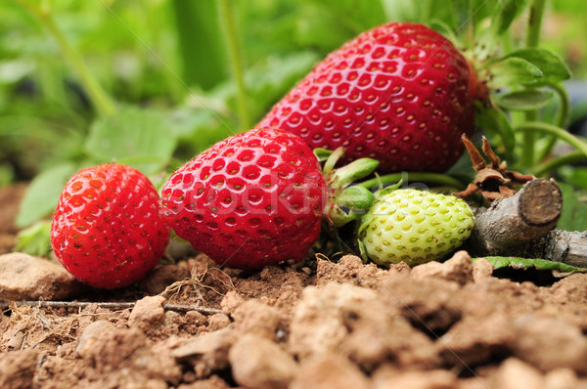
The large red strawberry near (254, 198) is roughly 0.9 inches across.
The unripe green strawberry near (414, 227) is roughly 0.5 inches across.
The red strawberry near (385, 101) is roughly 1.2 inches across.
Between the green leaf near (529, 264) and the red strawberry near (385, 101), the lens is nearest to the green leaf.
The true length of the unripe green strawberry near (414, 227), not its pixel size, is 0.8 inches.
From where the picture was taken, the strawberry calyx near (342, 187) is about 6.2 inches away.
